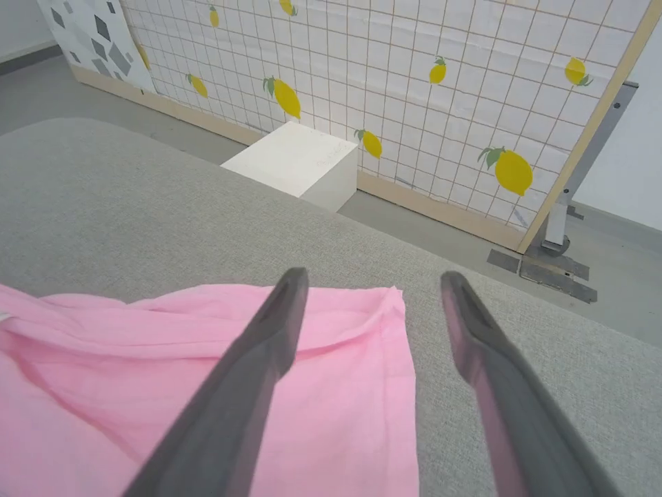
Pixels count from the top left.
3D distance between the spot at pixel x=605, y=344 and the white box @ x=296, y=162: 0.683m
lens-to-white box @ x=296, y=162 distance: 0.798m
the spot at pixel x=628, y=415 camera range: 0.210m
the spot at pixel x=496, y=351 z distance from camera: 0.072m
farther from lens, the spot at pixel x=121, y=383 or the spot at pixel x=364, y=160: the spot at pixel x=364, y=160
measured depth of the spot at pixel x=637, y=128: 0.627m
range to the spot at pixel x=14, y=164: 0.422m
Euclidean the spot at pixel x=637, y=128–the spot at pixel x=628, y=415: 0.701m
